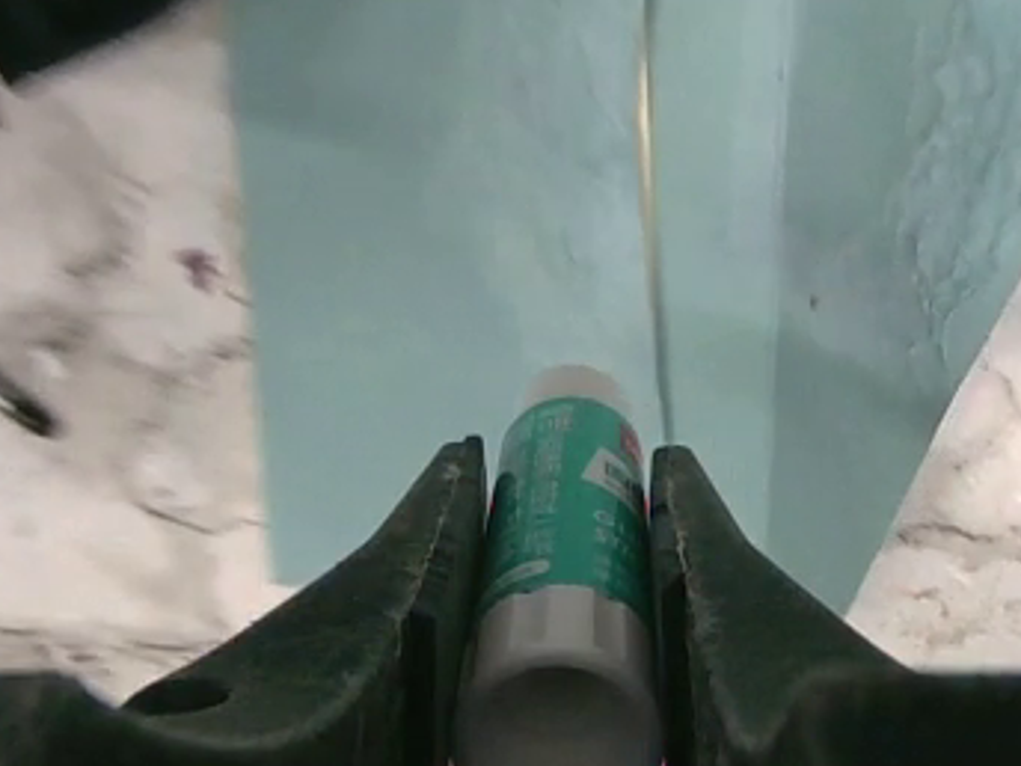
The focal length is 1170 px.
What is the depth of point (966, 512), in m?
0.24
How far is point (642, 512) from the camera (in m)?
0.14
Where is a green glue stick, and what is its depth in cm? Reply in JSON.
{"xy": [553, 639], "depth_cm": 10.2}
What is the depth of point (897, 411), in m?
0.23
